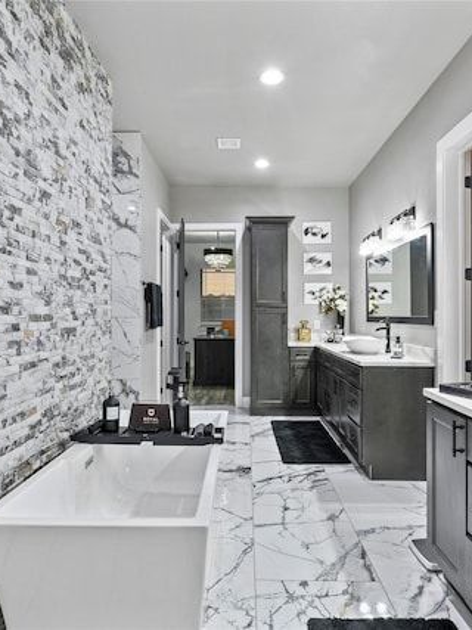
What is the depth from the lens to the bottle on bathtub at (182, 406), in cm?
239.3
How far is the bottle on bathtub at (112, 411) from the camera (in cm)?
242.8
